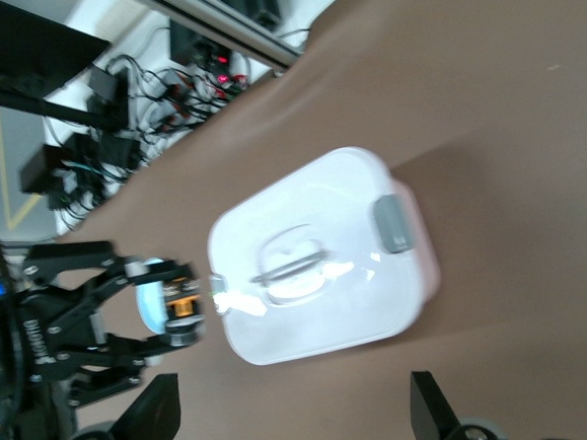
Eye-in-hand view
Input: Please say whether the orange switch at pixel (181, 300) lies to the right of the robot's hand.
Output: Nope.
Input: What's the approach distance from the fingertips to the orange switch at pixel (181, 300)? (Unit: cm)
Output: 17.1
